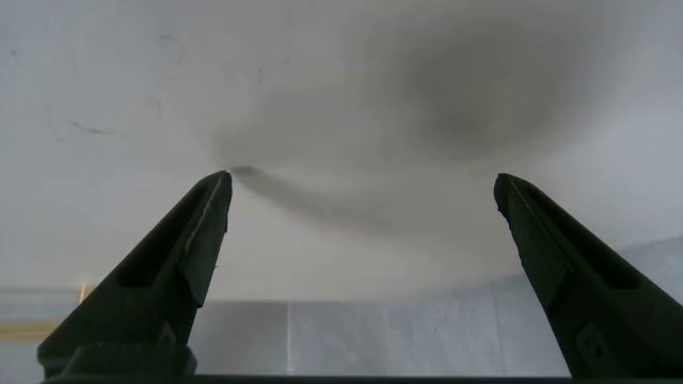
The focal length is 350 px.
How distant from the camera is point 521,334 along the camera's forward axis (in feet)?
1.868

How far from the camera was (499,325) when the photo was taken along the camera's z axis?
594 millimetres
